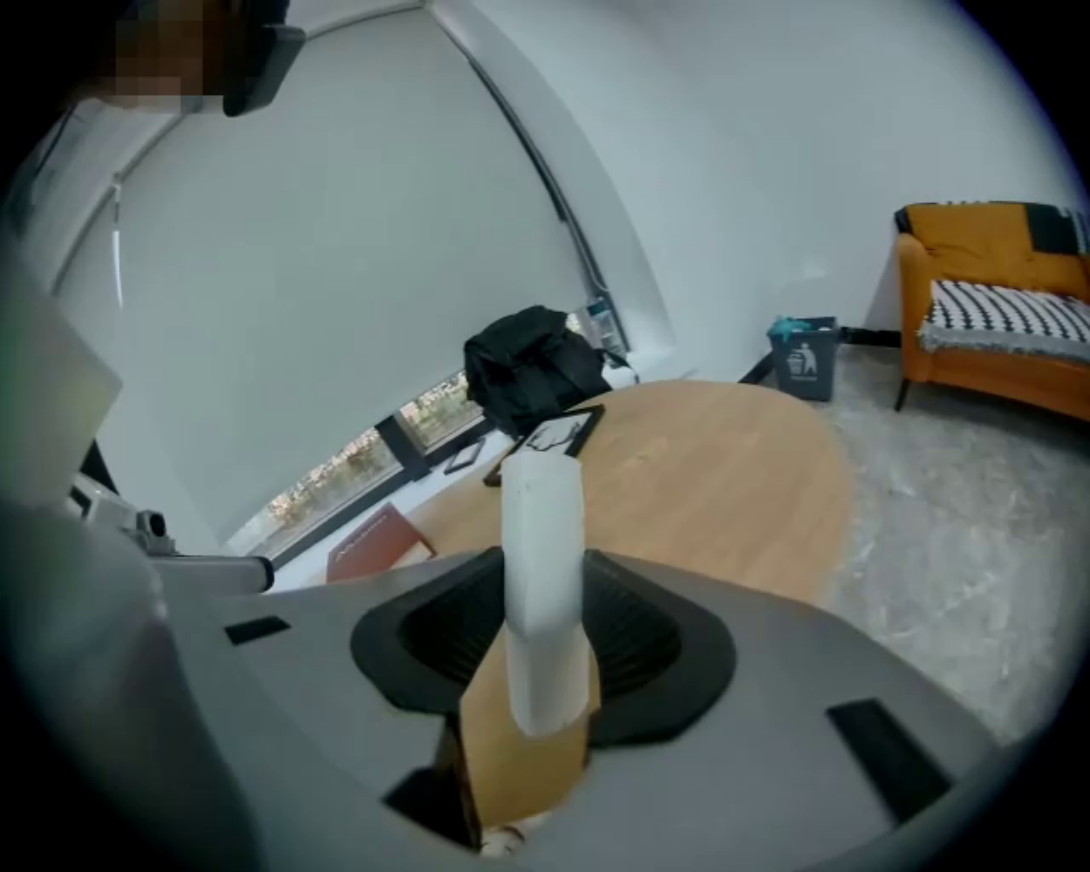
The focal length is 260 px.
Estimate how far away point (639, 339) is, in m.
0.898
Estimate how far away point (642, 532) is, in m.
0.208
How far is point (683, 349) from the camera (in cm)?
78.1
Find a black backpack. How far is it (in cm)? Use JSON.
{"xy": [528, 368], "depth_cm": 67.9}
